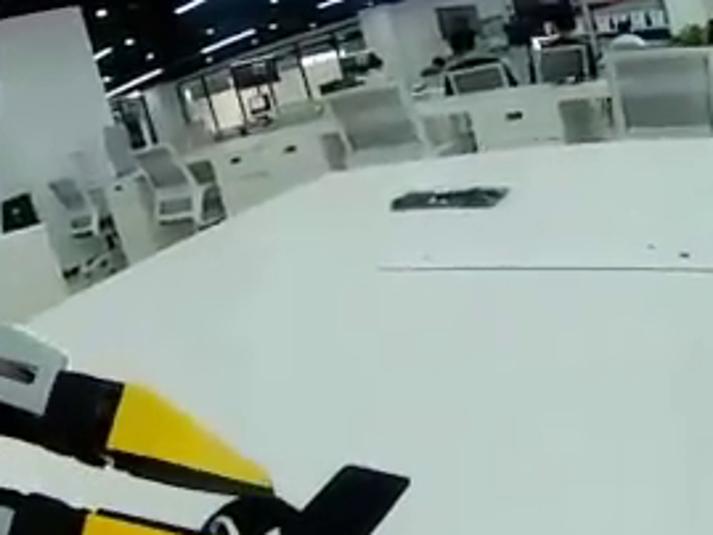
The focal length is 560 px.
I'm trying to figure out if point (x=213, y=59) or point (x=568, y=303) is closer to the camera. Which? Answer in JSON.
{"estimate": "point (x=568, y=303)"}

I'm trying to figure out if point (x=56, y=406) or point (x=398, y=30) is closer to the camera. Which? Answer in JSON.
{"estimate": "point (x=56, y=406)"}

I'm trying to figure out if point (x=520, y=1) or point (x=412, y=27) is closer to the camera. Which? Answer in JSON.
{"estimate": "point (x=520, y=1)"}

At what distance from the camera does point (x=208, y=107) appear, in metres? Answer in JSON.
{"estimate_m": 5.62}

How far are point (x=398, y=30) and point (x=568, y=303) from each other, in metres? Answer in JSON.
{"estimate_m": 5.83}

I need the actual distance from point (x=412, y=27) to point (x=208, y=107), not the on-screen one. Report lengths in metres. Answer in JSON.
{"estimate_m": 2.34}

